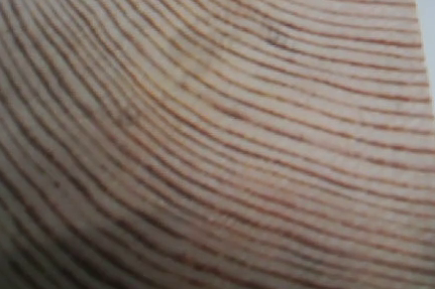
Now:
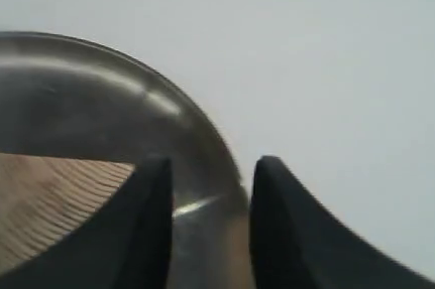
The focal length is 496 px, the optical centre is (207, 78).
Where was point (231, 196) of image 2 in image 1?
out of view
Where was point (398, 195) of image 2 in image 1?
out of view
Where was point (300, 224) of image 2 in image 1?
on the gripper
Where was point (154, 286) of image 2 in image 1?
on the gripper
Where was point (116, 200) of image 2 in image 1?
on the gripper
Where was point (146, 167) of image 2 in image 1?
on the gripper
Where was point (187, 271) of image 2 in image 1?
out of view
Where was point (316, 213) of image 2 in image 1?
on the gripper
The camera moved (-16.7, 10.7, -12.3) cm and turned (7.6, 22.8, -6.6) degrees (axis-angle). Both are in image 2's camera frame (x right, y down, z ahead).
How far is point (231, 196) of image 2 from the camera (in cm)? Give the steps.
Match in image 1: out of view, so can't triangulate
Depth ~ 29.9 cm
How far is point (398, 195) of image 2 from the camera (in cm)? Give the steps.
Match in image 1: out of view, so can't triangulate
Depth ~ 34.6 cm
